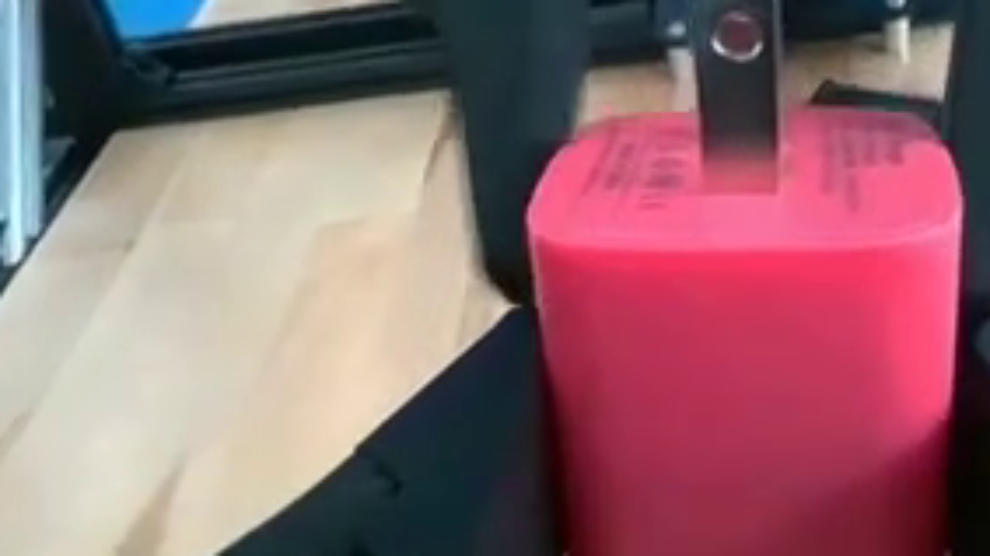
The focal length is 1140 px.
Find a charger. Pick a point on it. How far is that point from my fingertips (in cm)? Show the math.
Where the fingertips would meet: pixel (766, 347), depth ≈ 10.9 cm
Charger: pixel (746, 222), depth ≈ 8.0 cm
Ahead = object depth - fingertip depth = 8.0 - 10.9 = -2.9 cm
Right of the fingertips ≈ -0.4 cm
Down from the fingertips ≈ -1.4 cm
Distance = √(ahead² + right² + down²) = √((-2.9)² + (-0.4)² + (-1.4)²) = 3.2 cm
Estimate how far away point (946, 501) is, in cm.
9.2
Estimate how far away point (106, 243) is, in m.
0.509
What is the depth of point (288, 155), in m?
0.548
